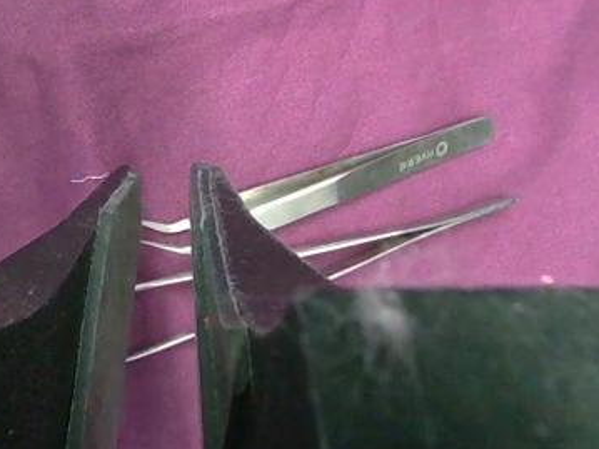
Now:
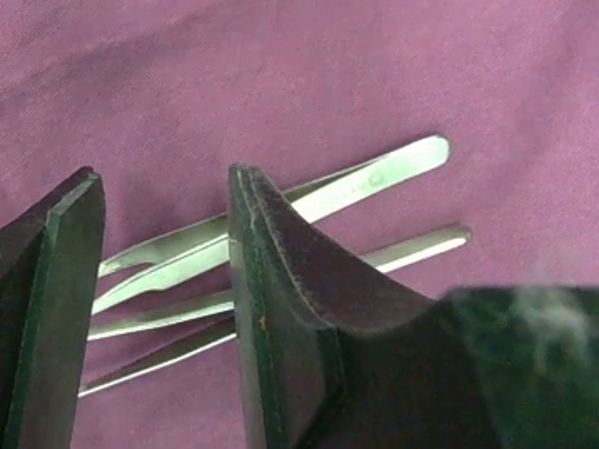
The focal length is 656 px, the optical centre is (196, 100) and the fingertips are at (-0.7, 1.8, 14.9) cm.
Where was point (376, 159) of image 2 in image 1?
[437, 133]
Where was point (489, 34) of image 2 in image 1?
[515, 44]
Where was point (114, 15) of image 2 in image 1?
out of view
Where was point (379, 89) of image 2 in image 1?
[438, 77]
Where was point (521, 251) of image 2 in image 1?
[551, 221]
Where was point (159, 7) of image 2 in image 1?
out of view
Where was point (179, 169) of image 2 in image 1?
[278, 129]
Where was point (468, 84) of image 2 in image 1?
[503, 80]
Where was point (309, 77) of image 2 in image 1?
[384, 62]
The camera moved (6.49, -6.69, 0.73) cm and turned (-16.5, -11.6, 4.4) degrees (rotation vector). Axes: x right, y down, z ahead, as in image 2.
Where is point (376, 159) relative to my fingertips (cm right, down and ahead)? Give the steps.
Same point in image 1: (437, 133)
Lens distortion: small
With the camera's turn undone = (437, 133) rotated by (16.5, 11.6, -4.4) degrees = (609, -94)
Parallax in y = -94 - 159 = -253 px
Pixels from centre = -94 - 100 = -194 px
Depth = (focal length * move down - pixels from centre * move ahead) / parallax = (656 * (-6.69) - (-194) * 0.73) / (-253) = (-4388.64 - (-141.62)) / (-253) = -4247.02 / (-253) = 16.8 cm
Right of the camera = (x - centre x) * depth / focal length = (376 - 196) * 16.8 / 656 = 4.6 cm
Down from the camera = (y - centre y) * depth / focal length = (159 - 100) * 16.8 / 656 = 1.5 cm
From the fingertips = (right, down, depth) - fingertips = (4.6, 1.5, 16.8) - (-0.7, 1.8, 14.9) = (5.3, -0.3, 1.9) cm
Between the fingers? no
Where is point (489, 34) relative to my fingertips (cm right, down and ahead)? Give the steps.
Same point in image 1: (515, 44)
Lens distortion: small
With the camera's turn undone = (515, 44) rotated by (16.5, 11.6, -4.4) degrees = (723, -217)
Parallax in y = -217 - 34 = -251 px
Pixels from centre = -217 - 100 = -317 px
Depth = (focal length * move down - pixels from centre * move ahead) / parallax = (656 * (-6.69) - (-317) * 0.73) / (-251) = (-4388.64 - (-231.41)) / (-251) = -4157.23 / (-251) = 16.6 cm
Right of the camera = (x - centre x) * depth / focal length = (489 - 196) * 16.6 / 656 = 7.4 cm
Down from the camera = (y - centre y) * depth / focal length = (34 - 100) * 16.6 / 656 = -1.7 cm
From the fingertips = (right, down, depth) - fingertips = (7.4, -1.7, 16.6) - (-0.7, 1.8, 14.9) = (8.1, -3.5, 1.7) cm
Between the fingers? no
